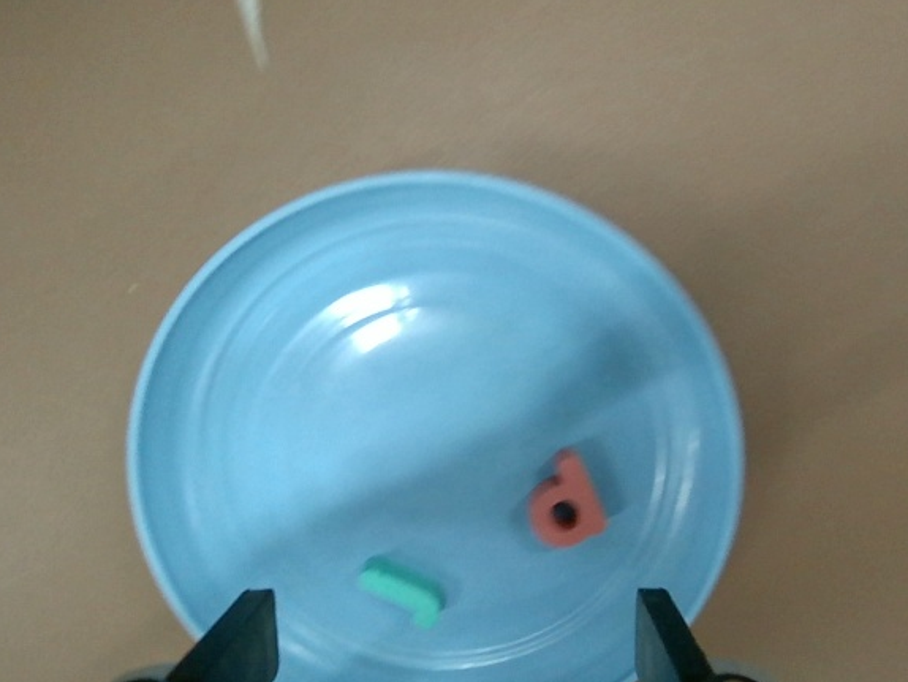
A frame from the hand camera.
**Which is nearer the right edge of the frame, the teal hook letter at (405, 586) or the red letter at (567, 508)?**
the red letter

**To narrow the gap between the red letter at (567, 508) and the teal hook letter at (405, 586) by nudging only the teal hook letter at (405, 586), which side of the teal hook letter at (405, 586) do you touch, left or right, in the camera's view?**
left

